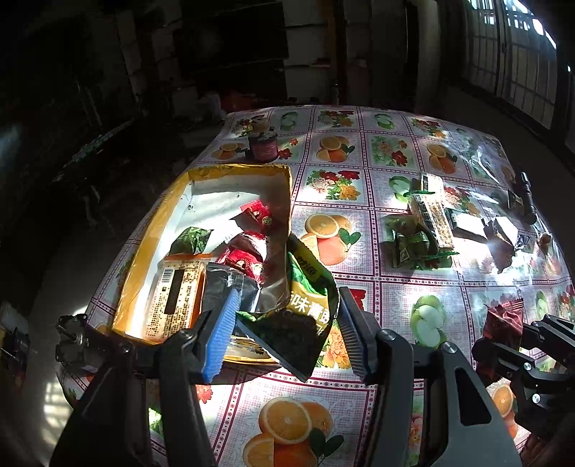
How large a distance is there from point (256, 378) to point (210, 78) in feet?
8.888

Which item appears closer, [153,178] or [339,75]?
[153,178]

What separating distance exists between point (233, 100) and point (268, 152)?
6.420ft

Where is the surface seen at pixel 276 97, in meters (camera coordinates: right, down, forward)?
(-0.092, -1.525, 2.079)

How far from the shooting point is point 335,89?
1.763 m

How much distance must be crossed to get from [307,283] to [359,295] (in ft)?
0.466

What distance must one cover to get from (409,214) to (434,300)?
5.53 inches

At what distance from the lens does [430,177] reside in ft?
1.064

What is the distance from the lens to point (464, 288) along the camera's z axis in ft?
0.666

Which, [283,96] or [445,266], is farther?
[283,96]

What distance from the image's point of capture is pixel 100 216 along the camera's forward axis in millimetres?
1597

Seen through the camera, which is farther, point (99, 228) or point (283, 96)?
point (283, 96)

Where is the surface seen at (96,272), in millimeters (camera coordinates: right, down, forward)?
(-1427, 273, 1204)

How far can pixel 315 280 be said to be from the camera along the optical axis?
0.108m

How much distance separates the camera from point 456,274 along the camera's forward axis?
218mm

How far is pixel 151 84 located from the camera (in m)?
1.876

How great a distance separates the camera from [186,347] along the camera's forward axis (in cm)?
6.7

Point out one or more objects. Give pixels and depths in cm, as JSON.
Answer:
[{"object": "green snack bag", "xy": [306, 305], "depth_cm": 9.8}, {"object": "yellow box", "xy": [151, 252], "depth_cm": 25.6}]
